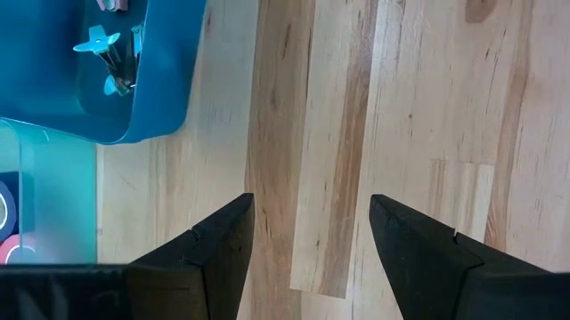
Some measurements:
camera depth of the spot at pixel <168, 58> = 0.20 meters
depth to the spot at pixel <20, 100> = 0.22 meters
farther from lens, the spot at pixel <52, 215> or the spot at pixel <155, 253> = the spot at pixel <52, 215>
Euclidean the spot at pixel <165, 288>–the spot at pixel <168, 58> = 0.19 meters
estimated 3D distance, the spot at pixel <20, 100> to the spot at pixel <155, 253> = 0.24 meters
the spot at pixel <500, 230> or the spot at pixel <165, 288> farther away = the spot at pixel <500, 230>
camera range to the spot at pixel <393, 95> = 0.21 meters
